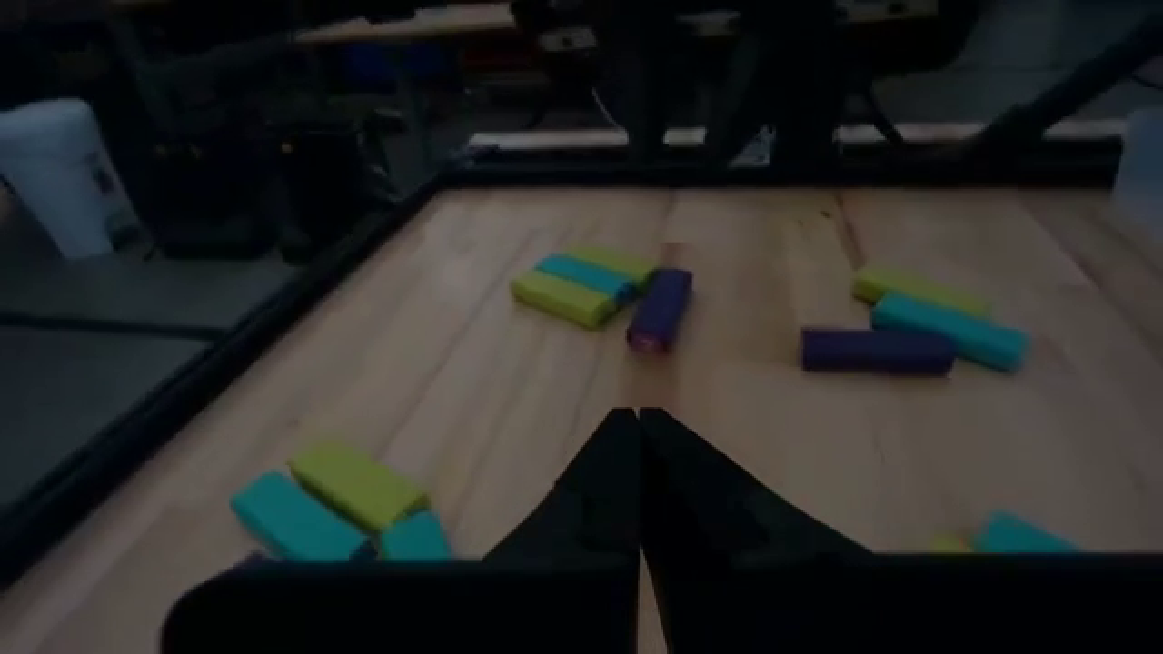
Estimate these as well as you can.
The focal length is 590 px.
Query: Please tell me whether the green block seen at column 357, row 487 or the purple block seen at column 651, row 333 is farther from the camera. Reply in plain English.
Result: Comparing the green block seen at column 357, row 487 with the purple block seen at column 651, row 333, the object at greater depth is the purple block.
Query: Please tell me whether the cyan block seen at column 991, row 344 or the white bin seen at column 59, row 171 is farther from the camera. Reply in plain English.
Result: Comparing the cyan block seen at column 991, row 344 with the white bin seen at column 59, row 171, the object at greater depth is the white bin.
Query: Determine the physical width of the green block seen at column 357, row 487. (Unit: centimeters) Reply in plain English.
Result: The breadth of the green block seen at column 357, row 487 is about 2.6 centimeters.
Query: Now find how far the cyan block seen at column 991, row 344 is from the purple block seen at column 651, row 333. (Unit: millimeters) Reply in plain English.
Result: Taking depth into account, the purple block seen at column 651, row 333 and the cyan block seen at column 991, row 344 are 181 millimeters apart.
